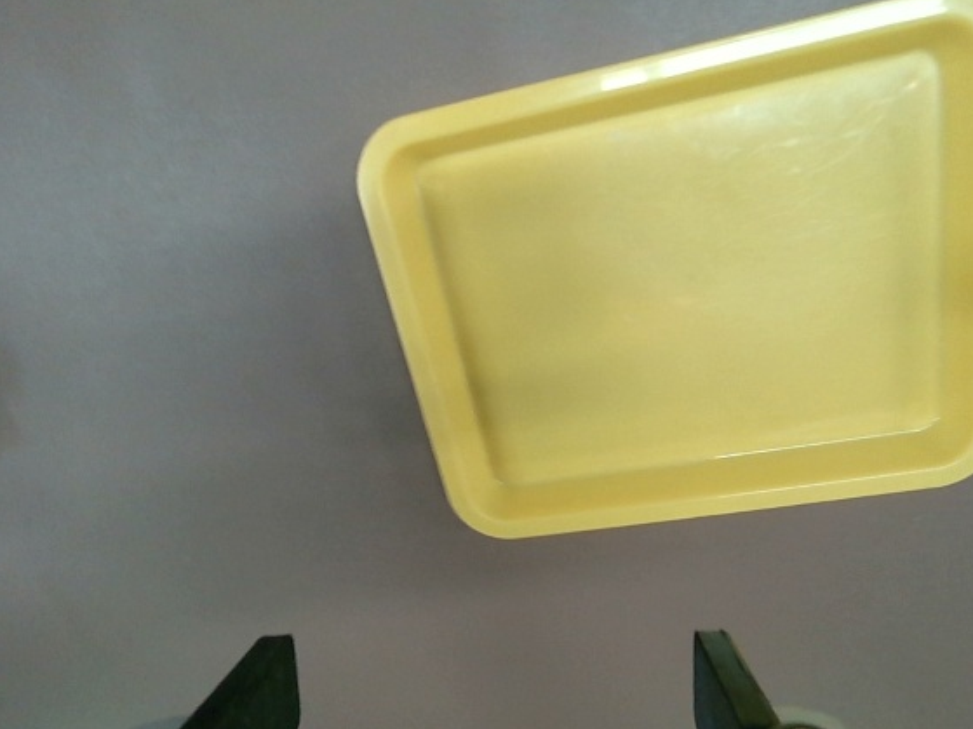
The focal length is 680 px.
alignment offset from the gripper's centerline to the yellow tray seen at column 700, row 282 - Right by 10.6 centimeters; up by 10.1 centimeters.
fingertip plane to the yellow tray seen at column 700, row 282 - 24.1 centimeters.
